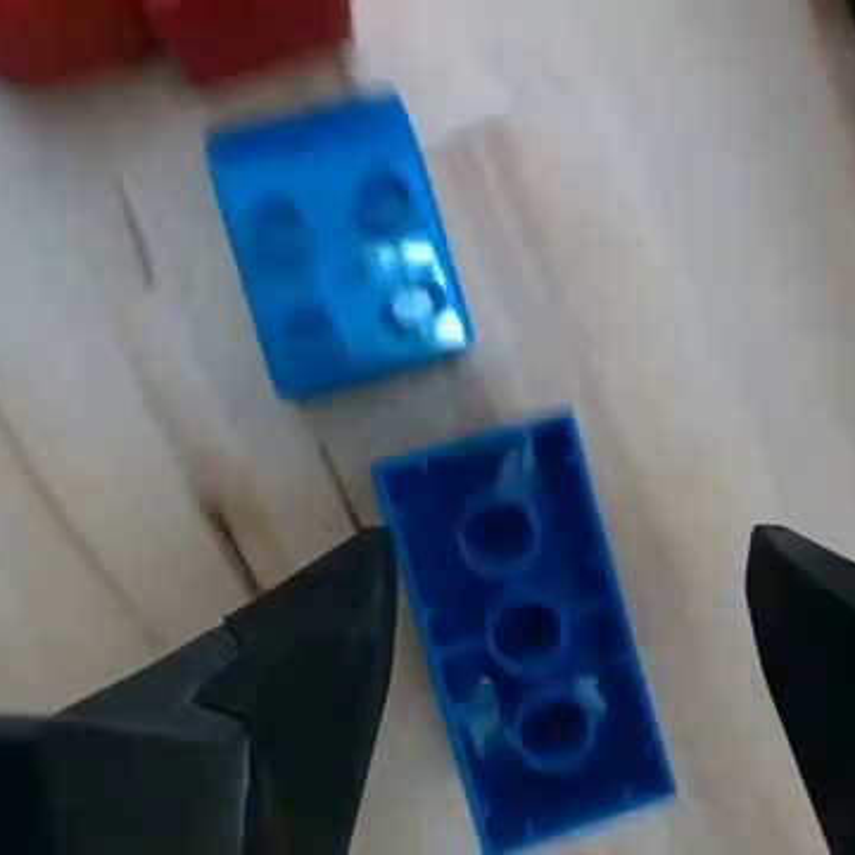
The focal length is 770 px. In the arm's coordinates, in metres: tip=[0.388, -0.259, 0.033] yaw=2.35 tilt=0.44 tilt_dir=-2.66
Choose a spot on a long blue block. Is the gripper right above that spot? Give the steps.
Long blue block: at (521, 630)
Going straight down, the gripper lands at: (561, 556)
Error right in the picture ~ -0.006 m
Error up in the picture ~ -0.011 m
Picture right, in the arm's axes = (cos(yaw), sin(yaw)) = (cos(2.35), sin(2.35)) = (-0.703, 0.711)
Picture up, in the arm's axes = (-sin(yaw), cos(yaw)) = (-0.711, -0.703)
Move = error right * picture right + error up * picture up = -0.006 * (-0.703, 0.711) + (-0.011) * (-0.711, -0.703) = (0.012, 0.003) m
Target = tip + move = (0.388, -0.259) + (0.012, 0.003) = (0.400, -0.256) m
Distance to move = sqrt(0.012**2 + 0.003**2) = 0.012 m
Lined up (within 0.02 m)? 0.012 < 0.02, so yes
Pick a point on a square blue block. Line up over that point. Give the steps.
Square blue block: at (338, 238)
Going straight down, the gripper lands at: (561, 556)
Error right in the picture ~ -0.034 m
Error up in the picture ~ 0.048 m
Picture right, in the arm's axes = (cos(yaw), sin(yaw)) = (cos(2.35), sin(2.35)) = (-0.703, 0.711)
Picture up, in the arm's axes = (-sin(yaw), cos(yaw)) = (-0.711, -0.703)
Move = error right * picture right + error up * picture up = -0.034 * (-0.703, 0.711) + 0.048 * (-0.711, -0.703) = (-0.010, -0.058) m
Target = tip + move = (0.388, -0.259) + (-0.010, -0.058) = (0.378, -0.317) m
Distance to move = sqrt((-0.010)**2 + (-0.058)**2) = 0.059 m
Already lined up (within 0.02 m)? 0.059 >= 0.02, so no
